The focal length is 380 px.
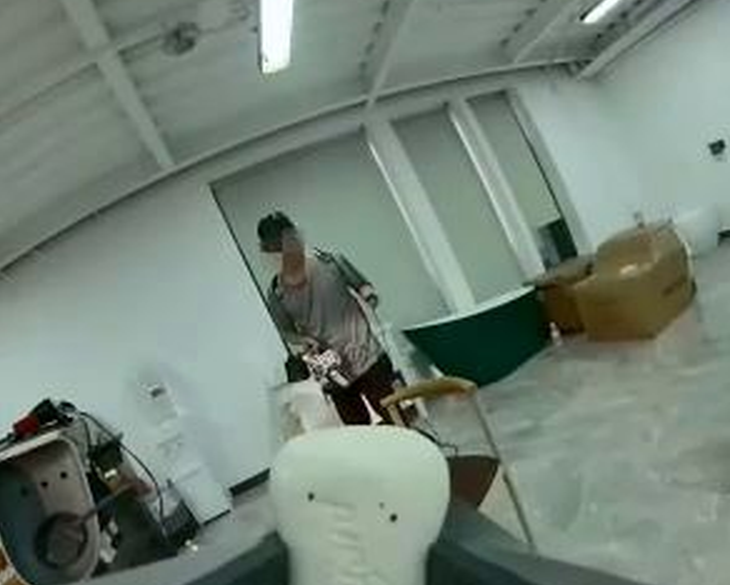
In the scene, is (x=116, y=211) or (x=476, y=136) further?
(x=476, y=136)

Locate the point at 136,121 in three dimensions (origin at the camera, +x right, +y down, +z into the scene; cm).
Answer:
(-137.7, -109.1, 206.1)

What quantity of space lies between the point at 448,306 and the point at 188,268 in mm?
2203

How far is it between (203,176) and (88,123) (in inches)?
40.73

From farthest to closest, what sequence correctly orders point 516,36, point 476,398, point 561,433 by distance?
point 516,36 > point 561,433 > point 476,398

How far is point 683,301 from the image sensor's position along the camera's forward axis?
7.250ft

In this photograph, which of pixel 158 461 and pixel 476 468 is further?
pixel 158 461

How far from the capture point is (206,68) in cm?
217.6

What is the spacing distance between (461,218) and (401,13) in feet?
5.867

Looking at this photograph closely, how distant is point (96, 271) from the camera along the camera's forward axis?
2.608m

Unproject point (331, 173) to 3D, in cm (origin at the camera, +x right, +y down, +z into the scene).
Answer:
(-29.1, -104.5, 329.5)

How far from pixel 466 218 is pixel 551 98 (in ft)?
5.920

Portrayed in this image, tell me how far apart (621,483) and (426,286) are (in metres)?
2.405

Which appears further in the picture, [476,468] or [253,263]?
[253,263]

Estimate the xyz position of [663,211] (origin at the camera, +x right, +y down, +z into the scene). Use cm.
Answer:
(334.1, -102.1, 366.8)

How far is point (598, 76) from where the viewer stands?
12.347 ft

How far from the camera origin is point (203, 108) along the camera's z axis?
2.527m

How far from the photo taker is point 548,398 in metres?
2.018

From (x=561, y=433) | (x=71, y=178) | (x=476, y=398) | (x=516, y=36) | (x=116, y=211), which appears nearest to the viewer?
(x=476, y=398)

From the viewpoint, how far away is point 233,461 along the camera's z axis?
2654mm

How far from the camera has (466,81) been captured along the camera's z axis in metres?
3.595

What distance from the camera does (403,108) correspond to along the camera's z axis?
134.82 inches

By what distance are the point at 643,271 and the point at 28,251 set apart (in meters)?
4.484
